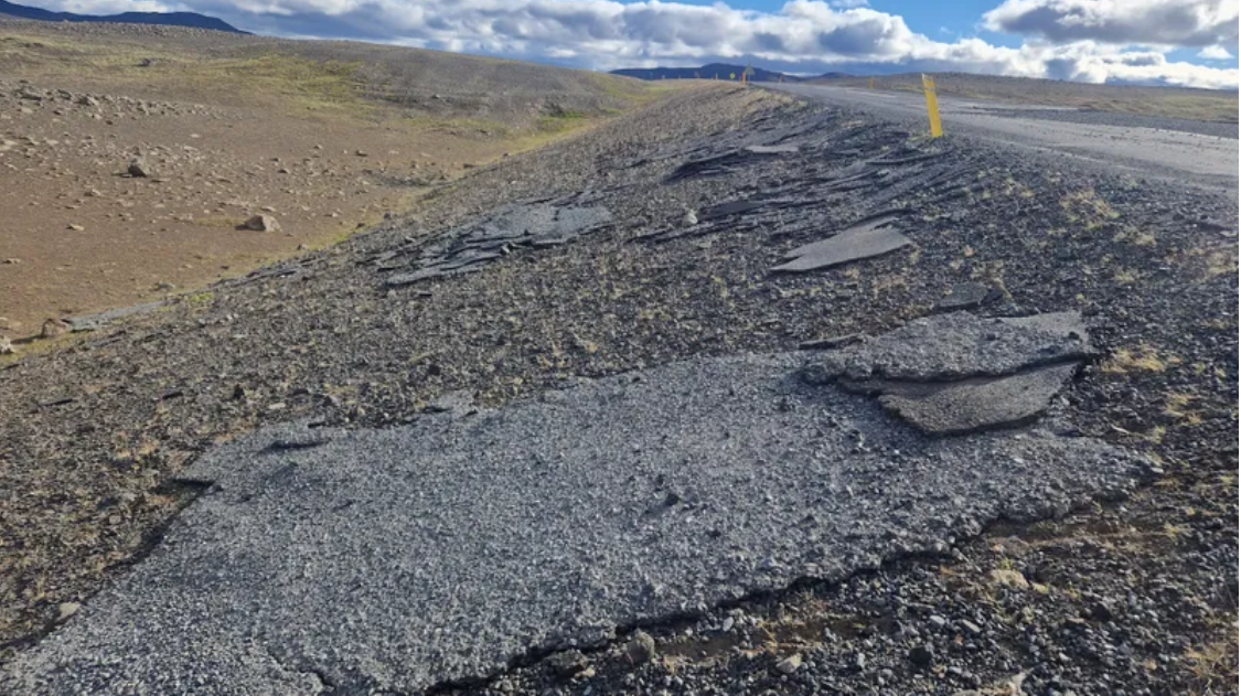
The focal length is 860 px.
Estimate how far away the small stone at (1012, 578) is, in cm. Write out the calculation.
Edge pixels: (990, 576), (1027, 580)
Actual size ≈ 16.1 cm
Apparent size = √((1027 − 990)² + (580 − 576)²) = 37 px
Distance = focal length × actual size ÷ apparent size = 860 × 16.1 ÷ 37 = 374.2 cm
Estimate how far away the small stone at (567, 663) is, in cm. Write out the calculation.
Edge pixels: (548, 670), (588, 658)
Actual size ≈ 18.0 cm
Apparent size = √((588 − 548)² + (670 − 658)²) = 42 px
Distance = focal length × actual size ÷ apparent size = 860 × 18.0 ÷ 42 = 368.6 cm
